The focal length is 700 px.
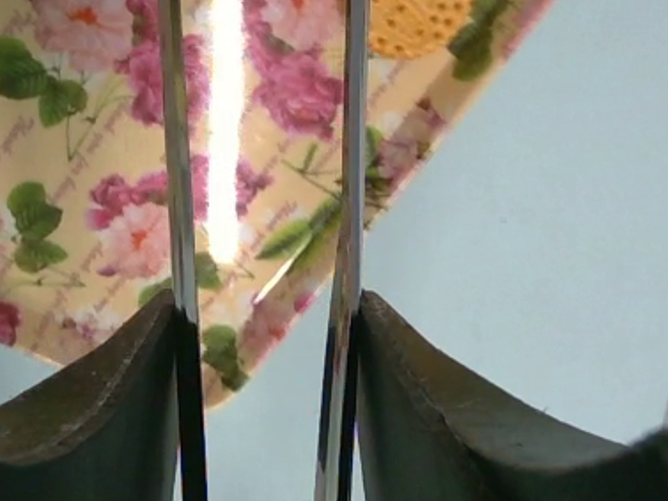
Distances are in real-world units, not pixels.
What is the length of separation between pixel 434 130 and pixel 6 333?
7.03 inches

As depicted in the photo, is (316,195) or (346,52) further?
(316,195)

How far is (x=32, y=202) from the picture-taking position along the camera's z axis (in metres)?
0.241

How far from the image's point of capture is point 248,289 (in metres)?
0.287

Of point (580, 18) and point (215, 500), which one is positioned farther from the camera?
point (215, 500)

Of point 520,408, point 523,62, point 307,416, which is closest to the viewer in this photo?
point 520,408

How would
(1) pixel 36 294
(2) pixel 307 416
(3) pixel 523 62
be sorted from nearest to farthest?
(1) pixel 36 294 → (3) pixel 523 62 → (2) pixel 307 416

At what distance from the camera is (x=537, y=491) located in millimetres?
48

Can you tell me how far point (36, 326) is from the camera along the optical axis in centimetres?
25.9

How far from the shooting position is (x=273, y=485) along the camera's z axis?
346 mm

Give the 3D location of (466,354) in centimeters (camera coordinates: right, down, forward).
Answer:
(6.3, 5.0, 34.3)

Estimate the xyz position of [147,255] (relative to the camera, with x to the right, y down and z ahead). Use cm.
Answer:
(-7.2, 0.2, 26.5)

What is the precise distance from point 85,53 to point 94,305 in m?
0.099

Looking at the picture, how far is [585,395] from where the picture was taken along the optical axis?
0.382m

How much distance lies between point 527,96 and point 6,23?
19.9cm

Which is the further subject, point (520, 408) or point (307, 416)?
point (307, 416)

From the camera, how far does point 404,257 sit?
30.6 cm

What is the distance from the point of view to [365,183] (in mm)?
275

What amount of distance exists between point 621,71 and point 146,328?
25.1 cm

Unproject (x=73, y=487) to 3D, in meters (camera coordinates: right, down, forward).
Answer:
(-0.023, 0.021, 0.061)

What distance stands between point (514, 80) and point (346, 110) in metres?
0.075

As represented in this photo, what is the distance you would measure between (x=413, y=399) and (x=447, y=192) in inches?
8.50

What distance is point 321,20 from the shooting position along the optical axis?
243mm
